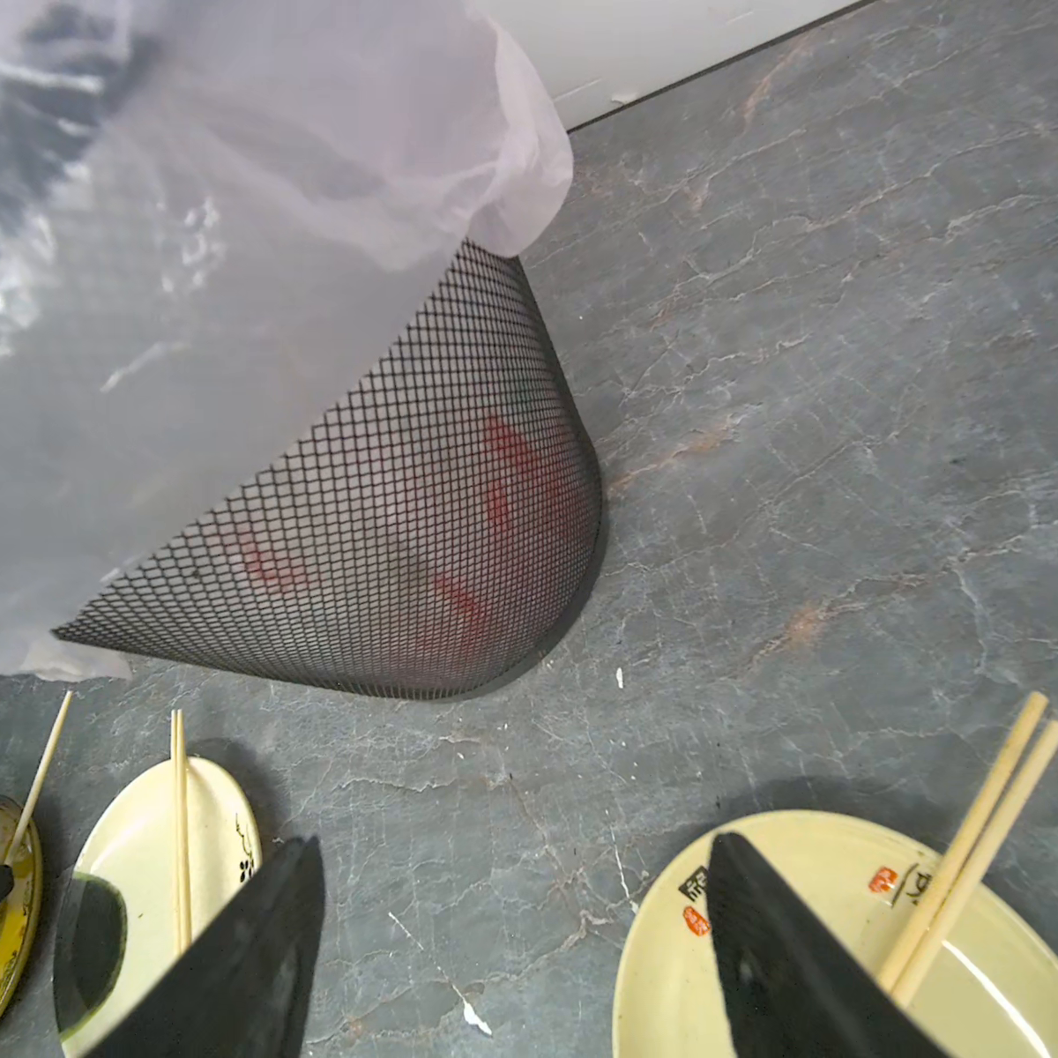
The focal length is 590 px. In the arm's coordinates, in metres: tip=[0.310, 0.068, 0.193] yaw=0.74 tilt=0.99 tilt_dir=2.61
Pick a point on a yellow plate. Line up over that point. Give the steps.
Yellow plate: pixel (1001, 1004)
Going straight down, the gripper lands at: (686, 853)
Error right in the image ~ 0.092 m
Error up in the image ~ -0.039 m
Image right, in the arm's axes = (cos(yaw), sin(yaw)) = (cos(0.74), sin(0.74)) = (0.738, 0.674)
Image up, in the arm's axes = (-sin(yaw), cos(yaw)) = (-0.674, 0.738)
Move = error right * image right + error up * image up = 0.092 * (0.738, 0.674) + (-0.039) * (-0.674, 0.738) = (0.094, 0.033) m
Target = tip + move = (0.310, 0.068) + (0.094, 0.033) = (0.404, 0.101) m
Length of the move = sqrt(0.094**2 + 0.033**2) = 0.100 m
Lined up before moving (within 0.02 m)? 0.100 >= 0.02, so no
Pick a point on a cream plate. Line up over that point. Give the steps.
Cream plate: pixel (113, 960)
Going straight down, the gripper lands at: (686, 853)
Error right in the image ~ -0.327 m
Error up in the image ~ -0.055 m
Image right, in the arm's axes = (cos(yaw), sin(yaw)) = (cos(0.74), sin(0.74)) = (0.738, 0.674)
Image up, in the arm's axes = (-sin(yaw), cos(yaw)) = (-0.674, 0.738)
Move = error right * image right + error up * image up = -0.327 * (0.738, 0.674) + (-0.055) * (-0.674, 0.738) = (-0.204, -0.261) m
Target = tip + move = (0.310, 0.068) + (-0.204, -0.261) = (0.106, -0.193) m
Length of the move = sqrt((-0.204)**2 + (-0.261)**2) = 0.331 m
Lined up before moving (within 0.02 m)? 0.331 >= 0.02, so no
